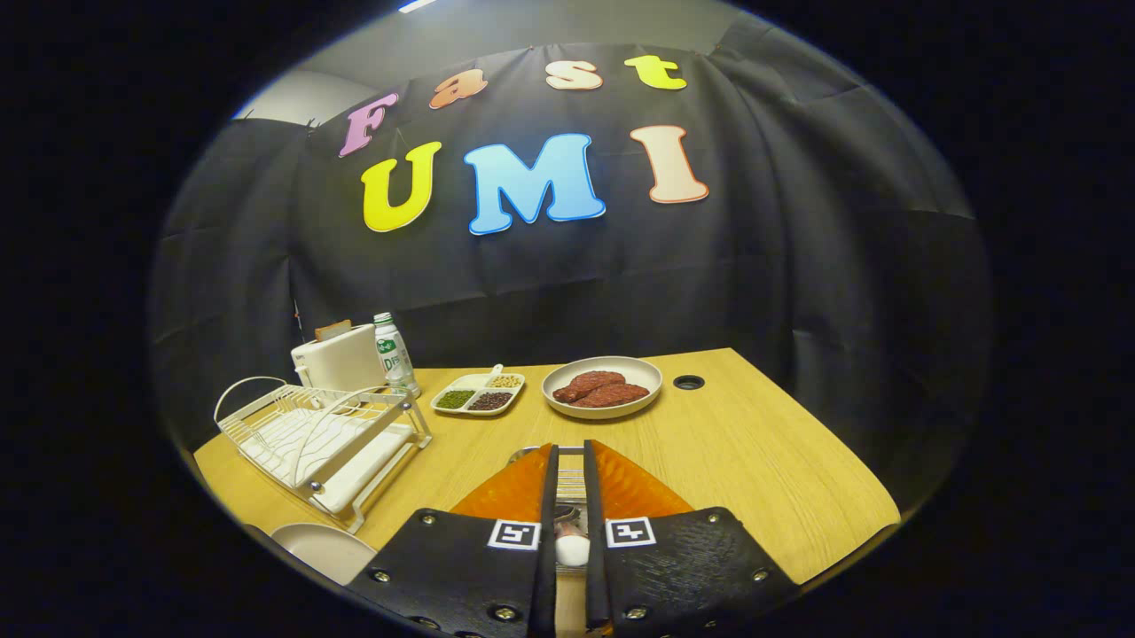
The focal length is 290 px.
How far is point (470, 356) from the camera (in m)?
0.752
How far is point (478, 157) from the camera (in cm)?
63.0
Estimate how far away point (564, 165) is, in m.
0.638
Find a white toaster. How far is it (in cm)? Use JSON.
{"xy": [337, 361], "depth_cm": 42.2}
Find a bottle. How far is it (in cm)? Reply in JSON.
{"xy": [387, 338], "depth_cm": 46.5}
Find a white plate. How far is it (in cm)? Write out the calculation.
Pixel: (644, 375)
Opposite edges: (543, 391), (661, 384)
Size in pixels = sqrt((661 - 543)**2 + (391 - 384)**2) = 118 px
Actual size ~ 19.6 cm
Distance = focal length * actual size / size in pixels = 290 * 19.6 / 118 = 48.2 cm
